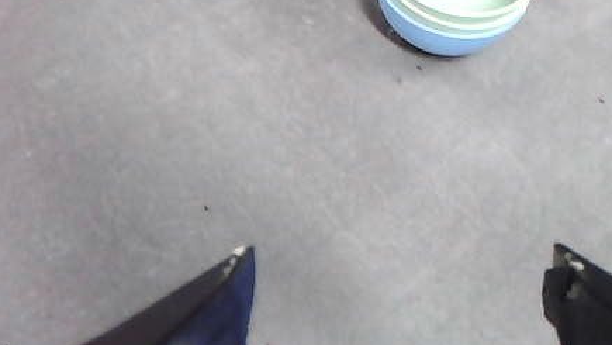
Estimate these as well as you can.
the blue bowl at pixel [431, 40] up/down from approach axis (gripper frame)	down 3.8 cm
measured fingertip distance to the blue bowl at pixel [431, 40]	41.8 cm
